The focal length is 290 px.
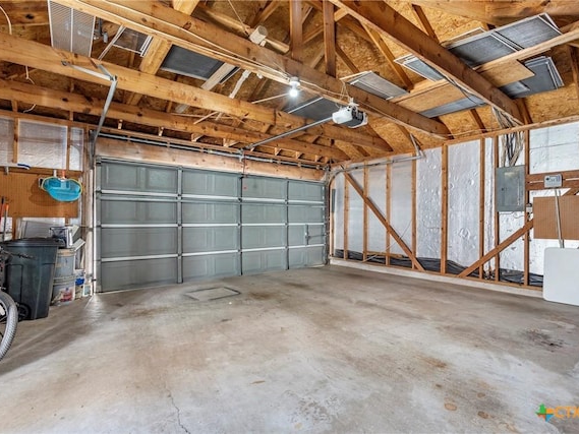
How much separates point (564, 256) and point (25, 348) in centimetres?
642

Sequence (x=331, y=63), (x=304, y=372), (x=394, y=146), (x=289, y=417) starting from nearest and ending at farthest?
1. (x=289, y=417)
2. (x=304, y=372)
3. (x=331, y=63)
4. (x=394, y=146)

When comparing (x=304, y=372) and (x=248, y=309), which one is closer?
(x=304, y=372)

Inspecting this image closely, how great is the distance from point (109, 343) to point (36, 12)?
3.06 m

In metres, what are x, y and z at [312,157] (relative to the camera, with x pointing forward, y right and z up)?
(7.76, 0.63, 1.59)

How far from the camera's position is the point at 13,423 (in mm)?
1737

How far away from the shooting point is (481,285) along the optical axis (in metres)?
5.09

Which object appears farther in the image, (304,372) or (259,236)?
(259,236)

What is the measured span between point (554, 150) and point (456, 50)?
2.86 metres

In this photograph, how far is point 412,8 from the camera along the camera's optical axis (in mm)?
3349

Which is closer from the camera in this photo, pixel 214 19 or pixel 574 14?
pixel 574 14

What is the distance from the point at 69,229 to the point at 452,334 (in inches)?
196

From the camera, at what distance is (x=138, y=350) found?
2.66 meters

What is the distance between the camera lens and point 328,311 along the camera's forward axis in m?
3.76

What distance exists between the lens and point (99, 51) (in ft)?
12.1

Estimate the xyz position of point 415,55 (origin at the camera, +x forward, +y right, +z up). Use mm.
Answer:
(2748, 1199, 1532)

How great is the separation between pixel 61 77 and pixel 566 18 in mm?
5941

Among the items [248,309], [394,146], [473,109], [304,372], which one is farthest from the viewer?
[394,146]

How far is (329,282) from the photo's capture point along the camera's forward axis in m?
5.62

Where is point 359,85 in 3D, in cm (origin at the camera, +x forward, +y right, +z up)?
(367, 89, 165)

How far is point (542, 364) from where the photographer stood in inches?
91.6

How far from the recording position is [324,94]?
324 centimetres

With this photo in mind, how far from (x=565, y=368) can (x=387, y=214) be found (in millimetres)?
4580
